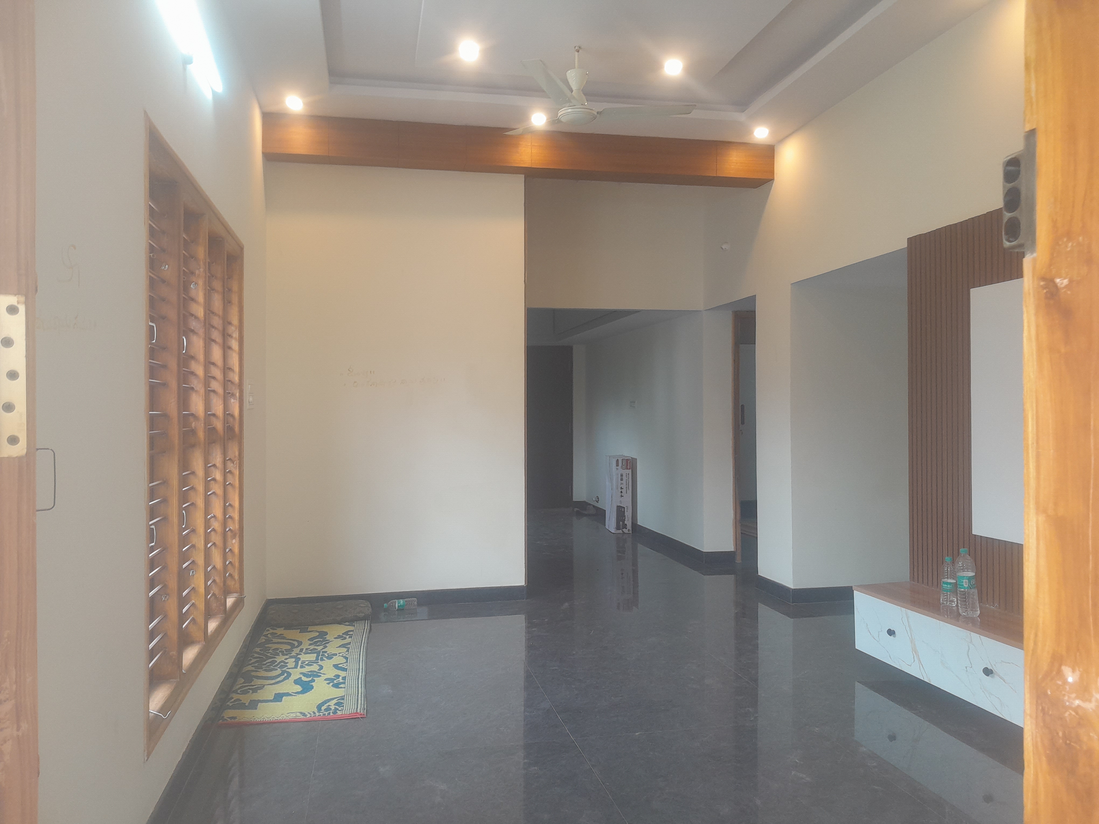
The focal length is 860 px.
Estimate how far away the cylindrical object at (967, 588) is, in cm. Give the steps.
Edge pixels: (965, 548), (968, 618)
Physical size ≈ 29.4 cm
Apparent size = √((968 - 965)² + (618 - 548)²) = 70 px
Distance from the camera = focal length × physical size / apparent size = 860 × 29.4 / 70 = 361.2 cm
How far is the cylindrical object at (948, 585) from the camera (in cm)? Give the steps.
Edge pixels: (949, 556), (948, 606)
Physical size ≈ 21.9 cm
Apparent size = √((949 - 948)² + (606 - 556)²) = 50 px
Distance from the camera = focal length × physical size / apparent size = 860 × 21.9 / 50 = 376.7 cm
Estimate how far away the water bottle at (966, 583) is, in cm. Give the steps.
Edge pixels: (962, 547), (970, 618)
Physical size ≈ 29.8 cm
Apparent size = √((970 - 962)² + (618 - 547)²) = 71 px
Distance from the camera = focal length × physical size / apparent size = 860 × 29.8 / 71 = 361.0 cm
